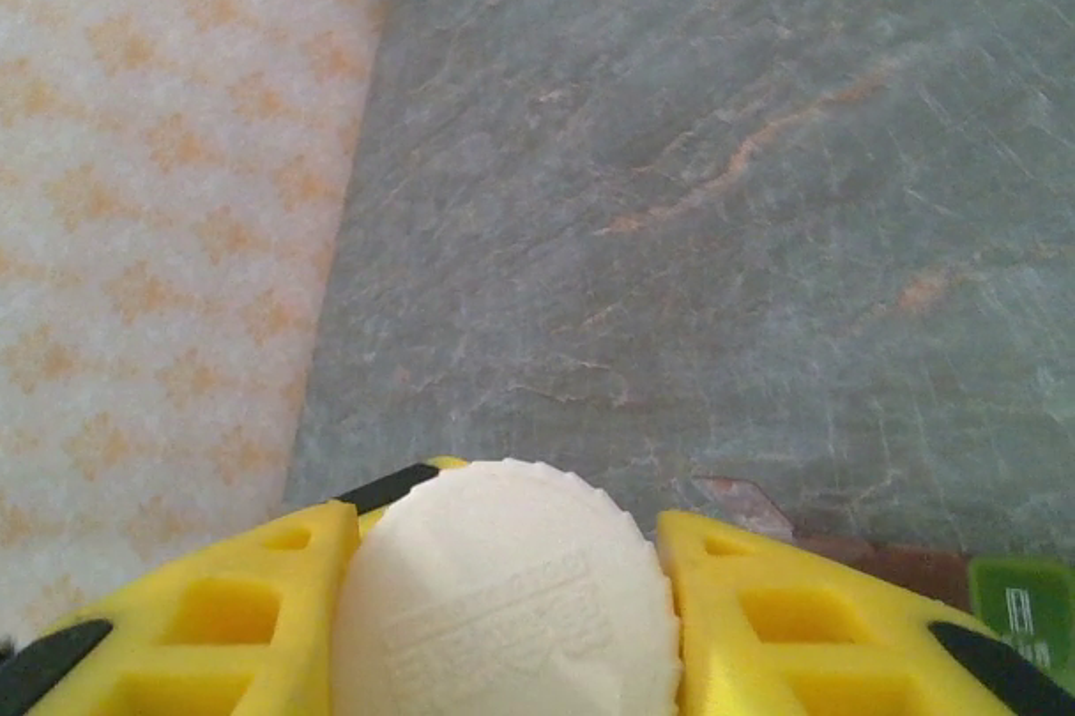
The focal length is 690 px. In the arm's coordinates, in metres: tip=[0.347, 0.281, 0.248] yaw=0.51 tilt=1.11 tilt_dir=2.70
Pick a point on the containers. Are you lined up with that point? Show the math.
Containers: at (1019, 610)
Where the gripper would land if lowered straight down: (519, 545)
Error right in the picture ≈ 0.000 m
Error up in the picture ≈ -0.018 m
Picture right, in the arm's axes = (cos(yaw), sin(yaw)) = (cos(0.51), sin(0.51)) = (0.873, 0.488)
Picture up, in the arm's axes = (-sin(yaw), cos(yaw)) = (-0.488, 0.873)
Move = error right × picture right + error up × picture up = 0.000 × (0.873, 0.488) + (-0.018) × (-0.488, 0.873) = (0.009, -0.016) m
New position = tip + move = (0.347, 0.281) + (0.009, -0.016) = (0.356, 0.265) m
Distance to move = √(0.009² + (-0.016)²) = 0.018 m
Lined up (within 0.02 m)? 0.018 < 0.02, so yes
